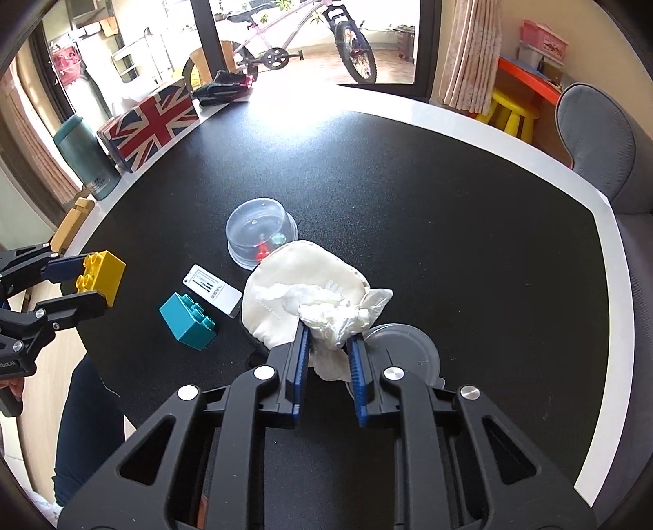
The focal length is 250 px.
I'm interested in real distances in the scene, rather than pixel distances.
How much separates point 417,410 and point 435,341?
0.10 m

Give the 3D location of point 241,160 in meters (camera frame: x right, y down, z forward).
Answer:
(-0.101, -0.124, 0.270)

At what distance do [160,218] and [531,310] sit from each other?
1.228 feet

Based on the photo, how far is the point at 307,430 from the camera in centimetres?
13.0

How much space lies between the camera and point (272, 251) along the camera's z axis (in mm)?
183

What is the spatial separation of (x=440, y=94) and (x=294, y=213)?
4.180 feet

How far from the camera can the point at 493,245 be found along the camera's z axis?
0.18 meters

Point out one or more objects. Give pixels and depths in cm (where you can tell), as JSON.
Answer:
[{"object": "Union Jack box", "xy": [151, 122], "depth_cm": 28.7}, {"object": "crumpled white tissue", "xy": [333, 322], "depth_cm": 11.2}, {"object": "black table", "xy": [449, 204], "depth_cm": 21.0}, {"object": "clear lid", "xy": [404, 347]}, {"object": "teal brick", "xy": [188, 320], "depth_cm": 14.0}, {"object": "white label card", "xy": [212, 290], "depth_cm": 17.4}]

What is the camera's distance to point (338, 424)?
0.431 ft

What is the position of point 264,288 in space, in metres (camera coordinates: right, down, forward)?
(-0.040, 0.016, 0.161)

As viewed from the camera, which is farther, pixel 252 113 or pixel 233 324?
pixel 252 113

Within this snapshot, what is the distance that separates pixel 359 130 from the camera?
282 millimetres

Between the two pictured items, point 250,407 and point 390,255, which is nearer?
point 250,407

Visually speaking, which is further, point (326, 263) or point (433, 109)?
point (433, 109)

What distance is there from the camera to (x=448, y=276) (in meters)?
0.17

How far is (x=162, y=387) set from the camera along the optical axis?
0.478ft

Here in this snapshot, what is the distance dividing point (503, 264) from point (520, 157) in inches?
8.00

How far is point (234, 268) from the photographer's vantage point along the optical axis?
0.19 meters
